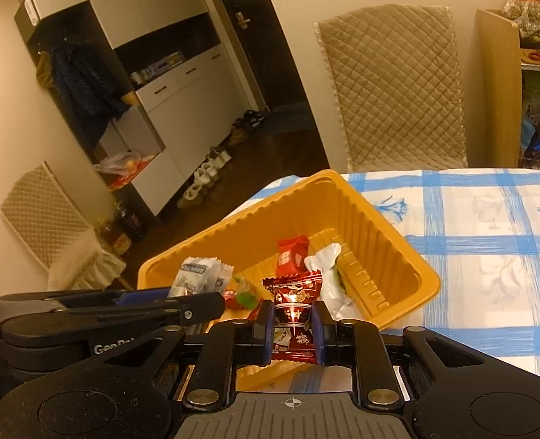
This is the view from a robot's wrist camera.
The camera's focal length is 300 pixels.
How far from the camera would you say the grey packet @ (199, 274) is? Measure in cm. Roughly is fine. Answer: 21 cm.
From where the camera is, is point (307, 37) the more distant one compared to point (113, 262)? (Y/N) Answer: N.
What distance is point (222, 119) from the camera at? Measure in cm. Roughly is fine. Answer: 267 cm.
